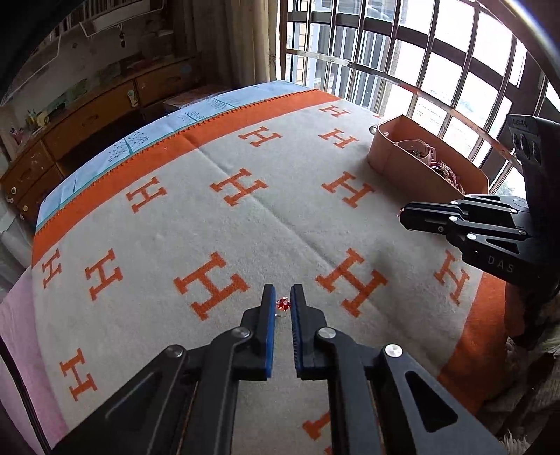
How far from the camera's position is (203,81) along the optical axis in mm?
823

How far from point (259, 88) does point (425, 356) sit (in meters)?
0.567

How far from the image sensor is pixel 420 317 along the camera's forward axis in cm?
14.5

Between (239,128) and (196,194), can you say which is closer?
(196,194)

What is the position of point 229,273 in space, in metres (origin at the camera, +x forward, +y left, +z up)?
(0.168, 0.040, -0.029)

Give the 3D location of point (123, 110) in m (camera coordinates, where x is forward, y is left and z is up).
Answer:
(0.645, 0.694, 0.566)

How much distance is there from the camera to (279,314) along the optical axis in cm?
14.9

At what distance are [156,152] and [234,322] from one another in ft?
0.896

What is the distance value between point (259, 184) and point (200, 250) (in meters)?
0.095

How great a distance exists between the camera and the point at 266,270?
17.0 cm

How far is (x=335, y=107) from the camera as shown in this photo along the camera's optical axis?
1.186ft

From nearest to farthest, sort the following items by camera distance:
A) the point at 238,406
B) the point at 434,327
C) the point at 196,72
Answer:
the point at 238,406 < the point at 434,327 < the point at 196,72

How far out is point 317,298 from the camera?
0.158 meters

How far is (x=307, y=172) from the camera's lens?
0.238 m

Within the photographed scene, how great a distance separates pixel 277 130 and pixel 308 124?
55mm

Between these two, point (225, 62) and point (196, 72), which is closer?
point (225, 62)

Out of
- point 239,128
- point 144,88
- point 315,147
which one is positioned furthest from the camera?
point 144,88

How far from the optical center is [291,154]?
258 mm

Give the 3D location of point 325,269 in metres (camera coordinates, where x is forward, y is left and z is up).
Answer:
(0.172, -0.038, -0.026)

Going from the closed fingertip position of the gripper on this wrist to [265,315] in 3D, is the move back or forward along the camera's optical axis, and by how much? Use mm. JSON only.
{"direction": "back", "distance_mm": 44}

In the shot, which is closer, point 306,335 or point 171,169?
point 306,335

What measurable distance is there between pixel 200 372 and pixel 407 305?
0.539 ft

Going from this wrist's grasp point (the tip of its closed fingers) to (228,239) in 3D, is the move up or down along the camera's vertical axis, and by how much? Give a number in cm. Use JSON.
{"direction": "up", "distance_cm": 3.3}

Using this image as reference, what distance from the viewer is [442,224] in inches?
5.05

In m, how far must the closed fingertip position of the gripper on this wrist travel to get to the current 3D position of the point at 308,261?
0.053

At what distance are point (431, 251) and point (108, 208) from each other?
378 millimetres

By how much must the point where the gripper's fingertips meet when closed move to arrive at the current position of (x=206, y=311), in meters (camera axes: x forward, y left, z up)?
(0.019, 0.054, -0.021)
